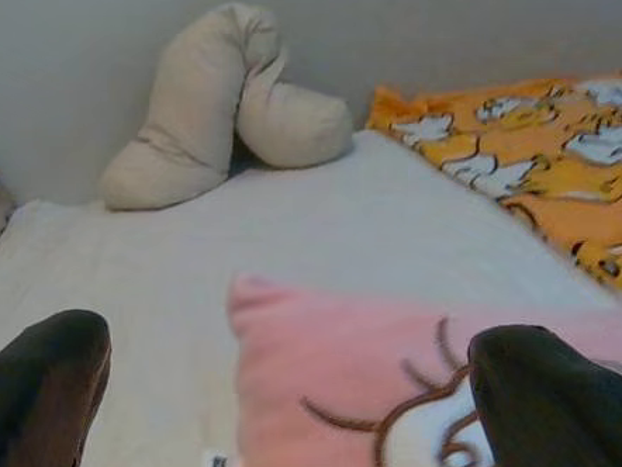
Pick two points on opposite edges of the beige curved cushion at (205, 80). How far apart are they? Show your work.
Real size ≈ 27.0 cm
Edges: (190, 24), (229, 166)
Size in the image = √((229 − 190)² + (166 − 24)²) = 147 px
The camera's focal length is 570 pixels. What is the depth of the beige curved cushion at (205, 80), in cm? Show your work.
Depth = focal length × real size / size in the image = 570 × 27.0 / 147 = 104.7 cm
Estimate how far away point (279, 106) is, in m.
1.039
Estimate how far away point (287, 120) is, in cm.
103.4
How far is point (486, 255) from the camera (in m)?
0.631
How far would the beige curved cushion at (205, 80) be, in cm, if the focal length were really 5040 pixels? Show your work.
Depth = focal length × real size / size in the image = 5040 × 27.0 / 147 = 925.7 cm
